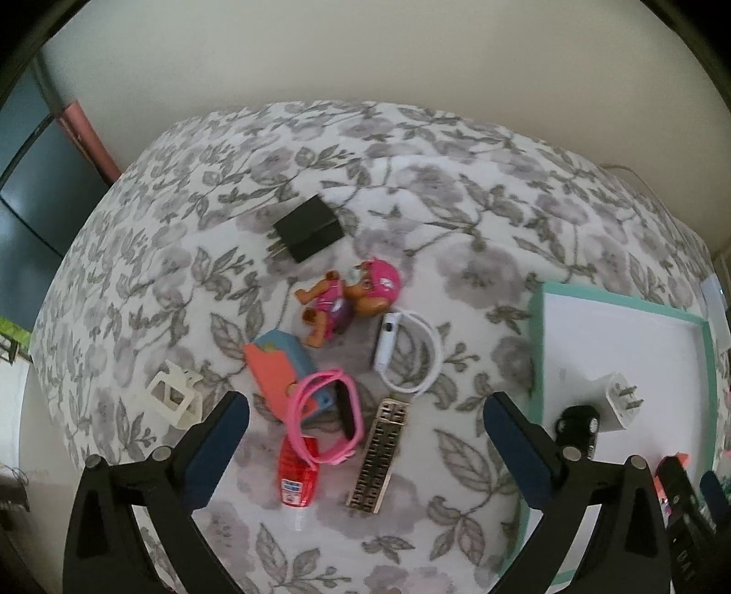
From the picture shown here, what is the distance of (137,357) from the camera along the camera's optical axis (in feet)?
0.735

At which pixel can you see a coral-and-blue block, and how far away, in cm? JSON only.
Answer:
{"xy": [279, 370], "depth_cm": 18.6}

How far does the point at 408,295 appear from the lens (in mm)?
221

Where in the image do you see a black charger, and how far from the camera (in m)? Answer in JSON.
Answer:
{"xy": [306, 233], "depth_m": 0.225}

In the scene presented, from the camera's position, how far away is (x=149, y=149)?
454 millimetres

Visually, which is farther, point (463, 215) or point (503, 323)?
point (463, 215)

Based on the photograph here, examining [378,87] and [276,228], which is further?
[378,87]

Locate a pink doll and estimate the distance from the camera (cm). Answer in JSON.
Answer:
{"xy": [352, 297], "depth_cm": 19.8}

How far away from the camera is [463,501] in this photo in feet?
0.507

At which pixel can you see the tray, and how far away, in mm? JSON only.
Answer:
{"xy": [535, 347], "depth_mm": 180}

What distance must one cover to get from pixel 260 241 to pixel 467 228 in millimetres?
201

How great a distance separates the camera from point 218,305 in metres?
0.236

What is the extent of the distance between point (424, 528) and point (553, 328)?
0.594ft

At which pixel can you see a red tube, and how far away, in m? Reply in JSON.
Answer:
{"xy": [297, 480], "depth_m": 0.156}

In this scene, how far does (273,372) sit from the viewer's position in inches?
7.32

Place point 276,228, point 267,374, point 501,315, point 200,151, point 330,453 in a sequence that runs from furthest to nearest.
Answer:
point 200,151 → point 276,228 → point 501,315 → point 267,374 → point 330,453

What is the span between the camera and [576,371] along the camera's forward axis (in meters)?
0.175

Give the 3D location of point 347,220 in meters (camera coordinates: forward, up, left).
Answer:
(0.256, 0.089, 0.016)

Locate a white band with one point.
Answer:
(407,350)

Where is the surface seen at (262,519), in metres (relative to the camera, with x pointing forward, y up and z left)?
(0.160, -0.155, 0.077)

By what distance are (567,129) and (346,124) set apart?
34.2 cm

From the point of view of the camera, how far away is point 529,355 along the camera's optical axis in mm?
190

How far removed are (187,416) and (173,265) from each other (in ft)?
0.557
